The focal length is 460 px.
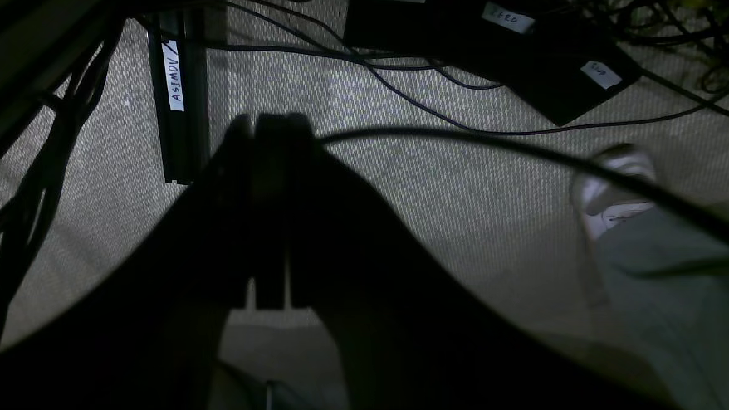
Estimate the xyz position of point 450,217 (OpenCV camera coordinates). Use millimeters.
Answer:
(154, 22, 870)

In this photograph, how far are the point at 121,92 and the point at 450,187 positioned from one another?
0.570m

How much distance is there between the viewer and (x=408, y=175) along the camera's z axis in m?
0.804

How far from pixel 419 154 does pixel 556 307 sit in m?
0.515

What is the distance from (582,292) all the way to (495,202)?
0.334 metres

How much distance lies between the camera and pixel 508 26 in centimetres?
58.5

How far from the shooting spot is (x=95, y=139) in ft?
2.334

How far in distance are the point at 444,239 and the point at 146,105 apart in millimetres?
588

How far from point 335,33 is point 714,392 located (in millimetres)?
708

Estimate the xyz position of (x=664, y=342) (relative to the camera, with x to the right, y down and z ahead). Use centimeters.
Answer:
(44.2, 20.2, 75.2)

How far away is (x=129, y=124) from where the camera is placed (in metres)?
0.700

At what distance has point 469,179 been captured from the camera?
81.6 centimetres

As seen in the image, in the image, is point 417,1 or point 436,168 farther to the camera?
point 436,168

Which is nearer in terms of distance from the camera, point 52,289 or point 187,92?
point 187,92

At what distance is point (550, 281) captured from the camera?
0.996 metres

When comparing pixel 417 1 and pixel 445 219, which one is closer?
pixel 417 1

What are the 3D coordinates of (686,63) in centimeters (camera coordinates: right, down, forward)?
(45.7, -20.5, 69.7)

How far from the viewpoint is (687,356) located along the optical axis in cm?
72.2

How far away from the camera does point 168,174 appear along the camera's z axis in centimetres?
72.9

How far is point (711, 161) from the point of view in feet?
2.669

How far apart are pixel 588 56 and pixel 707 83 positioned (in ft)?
0.770
